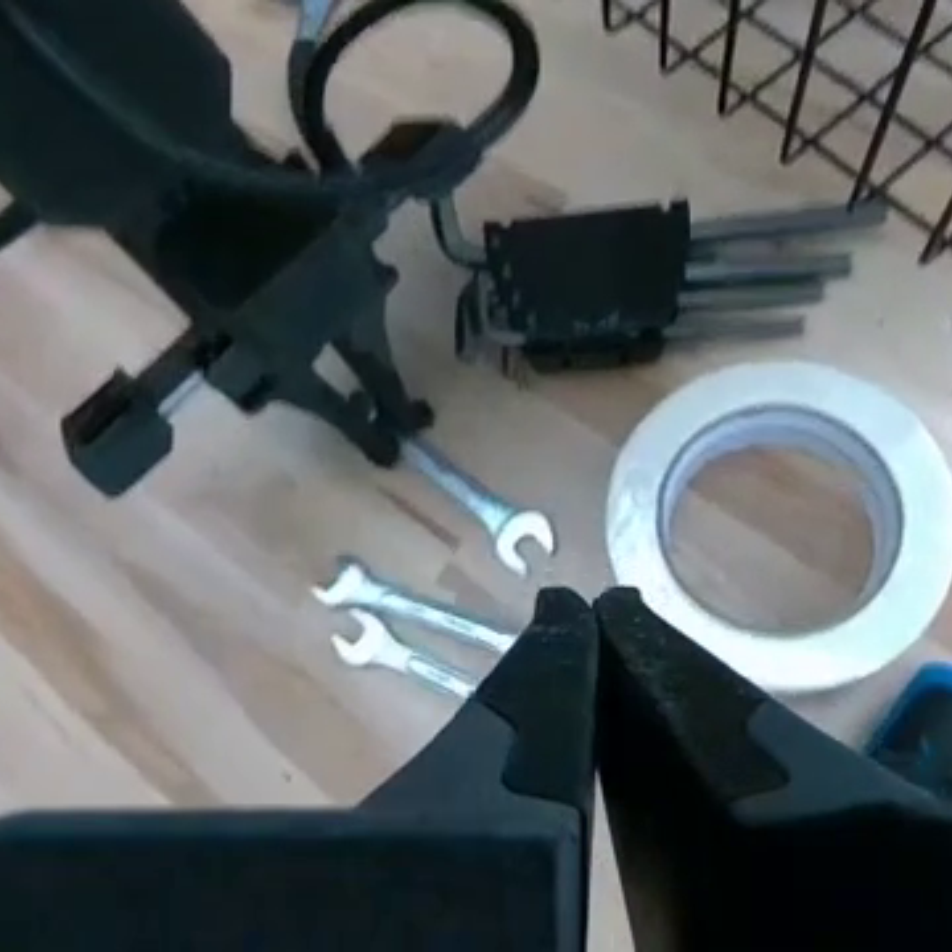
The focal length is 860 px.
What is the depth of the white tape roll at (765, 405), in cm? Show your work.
Real size ≈ 11.5 cm
Opposite edges: (648, 416), (933, 618)
Apparent size = √((933 − 648)² + (618 − 416)²) = 349 px
Depth = focal length × real size / apparent size = 860 × 11.5 / 349 = 28.3 cm
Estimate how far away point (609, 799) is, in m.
0.093
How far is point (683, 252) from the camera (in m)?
0.340
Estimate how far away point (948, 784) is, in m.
0.263
